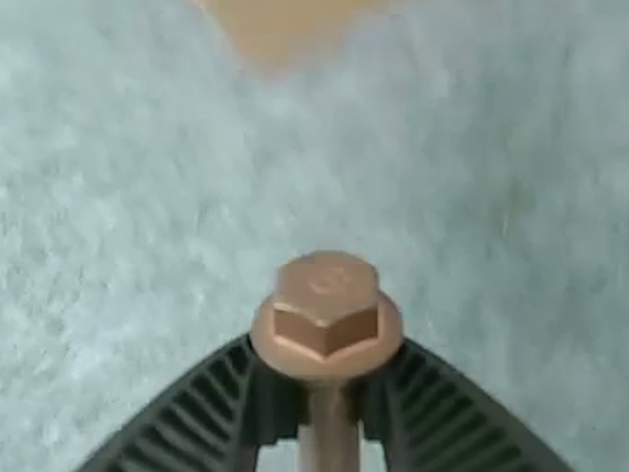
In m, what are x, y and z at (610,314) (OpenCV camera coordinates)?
(0.100, 0.027, 0.259)

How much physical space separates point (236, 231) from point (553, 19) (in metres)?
0.14

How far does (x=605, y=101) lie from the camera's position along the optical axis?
0.910 feet

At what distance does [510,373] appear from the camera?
0.861 feet

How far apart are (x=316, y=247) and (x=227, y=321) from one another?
0.04 m

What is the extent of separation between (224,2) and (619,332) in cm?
17.4

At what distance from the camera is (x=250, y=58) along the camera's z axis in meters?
0.30

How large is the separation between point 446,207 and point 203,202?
3.72 inches

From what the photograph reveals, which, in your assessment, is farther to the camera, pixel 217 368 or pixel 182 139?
pixel 182 139

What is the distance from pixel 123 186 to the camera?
0.32 m

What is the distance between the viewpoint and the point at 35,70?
34.4cm

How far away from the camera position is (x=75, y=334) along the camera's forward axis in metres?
0.31

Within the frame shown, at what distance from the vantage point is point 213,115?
1.038 feet

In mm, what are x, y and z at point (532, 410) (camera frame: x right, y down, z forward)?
(72, 58, 257)

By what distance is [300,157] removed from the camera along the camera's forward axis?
0.992ft

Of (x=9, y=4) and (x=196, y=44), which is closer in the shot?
(x=196, y=44)

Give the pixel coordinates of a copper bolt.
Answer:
(326,309)
